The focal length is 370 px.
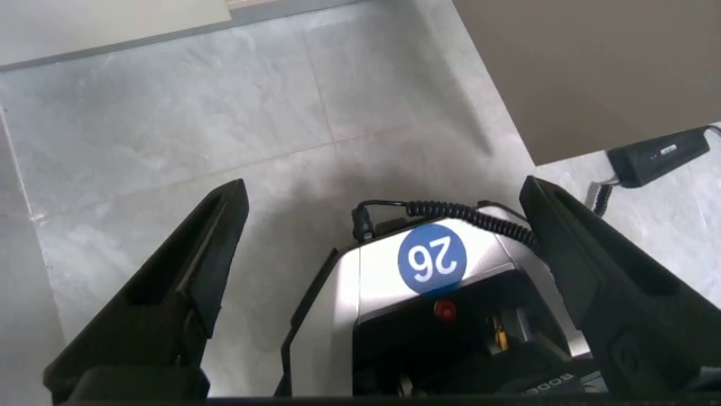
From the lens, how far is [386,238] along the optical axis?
49.1 cm

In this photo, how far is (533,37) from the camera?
21.10 inches

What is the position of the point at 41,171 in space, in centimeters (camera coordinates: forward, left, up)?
(66.0, 57.8, 6.8)

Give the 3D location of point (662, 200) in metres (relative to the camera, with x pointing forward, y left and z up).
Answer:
(0.840, -0.701, 0.021)

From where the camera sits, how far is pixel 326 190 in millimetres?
736

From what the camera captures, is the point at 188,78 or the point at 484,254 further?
the point at 188,78

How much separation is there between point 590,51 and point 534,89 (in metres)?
0.117

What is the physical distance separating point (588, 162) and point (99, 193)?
101.1cm

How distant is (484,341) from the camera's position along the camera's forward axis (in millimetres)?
502

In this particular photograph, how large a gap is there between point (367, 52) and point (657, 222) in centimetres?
76.0

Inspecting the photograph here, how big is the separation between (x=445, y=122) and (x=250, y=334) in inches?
22.96

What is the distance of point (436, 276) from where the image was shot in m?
0.500

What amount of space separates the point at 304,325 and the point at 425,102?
0.520 metres

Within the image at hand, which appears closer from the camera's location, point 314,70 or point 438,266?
point 438,266

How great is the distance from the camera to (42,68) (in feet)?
2.131

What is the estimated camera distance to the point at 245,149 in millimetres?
713

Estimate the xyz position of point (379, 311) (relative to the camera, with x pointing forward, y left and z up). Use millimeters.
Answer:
(488, -26, -136)

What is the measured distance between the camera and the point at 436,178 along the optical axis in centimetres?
77.0

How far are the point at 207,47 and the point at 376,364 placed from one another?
0.641 meters

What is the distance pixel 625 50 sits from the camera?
0.425m

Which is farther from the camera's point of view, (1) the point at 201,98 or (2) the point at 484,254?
(1) the point at 201,98
